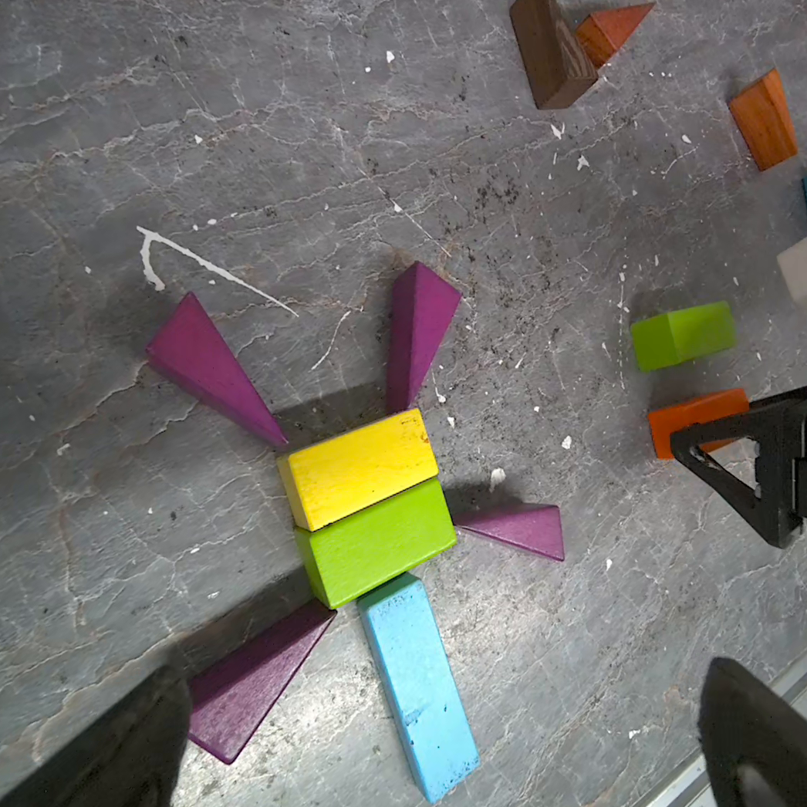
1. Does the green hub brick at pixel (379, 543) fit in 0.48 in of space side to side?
No
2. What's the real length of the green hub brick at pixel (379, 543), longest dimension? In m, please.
0.062
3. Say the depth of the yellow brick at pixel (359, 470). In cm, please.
21.0
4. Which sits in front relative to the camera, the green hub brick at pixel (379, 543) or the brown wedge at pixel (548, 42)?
green hub brick
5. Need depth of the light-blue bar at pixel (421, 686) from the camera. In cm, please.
22.8
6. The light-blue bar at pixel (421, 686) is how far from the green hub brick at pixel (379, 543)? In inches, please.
2.7
